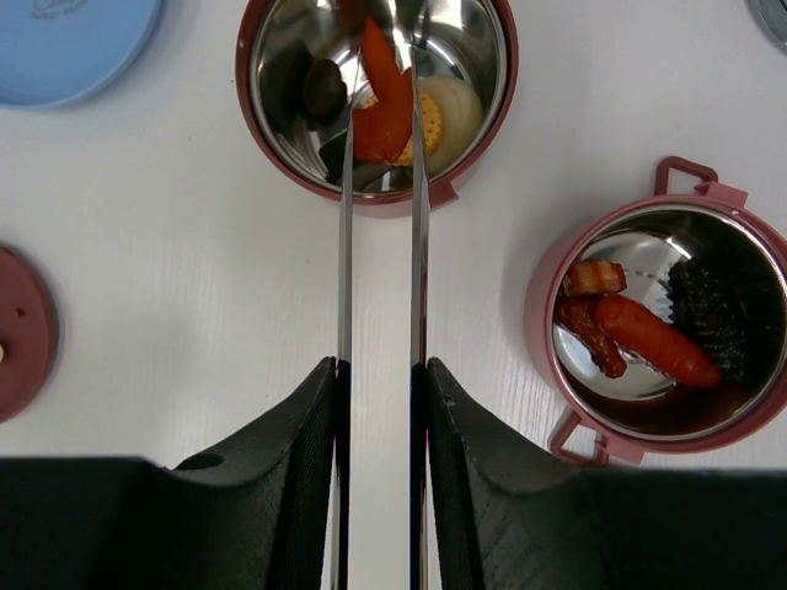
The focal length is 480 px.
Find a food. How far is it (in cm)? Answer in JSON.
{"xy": [585, 277], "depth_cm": 30.3}
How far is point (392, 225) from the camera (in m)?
0.336
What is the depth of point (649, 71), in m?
0.320
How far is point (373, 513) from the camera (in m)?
0.345
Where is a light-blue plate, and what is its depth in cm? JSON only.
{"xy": [64, 48], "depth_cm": 34.8}
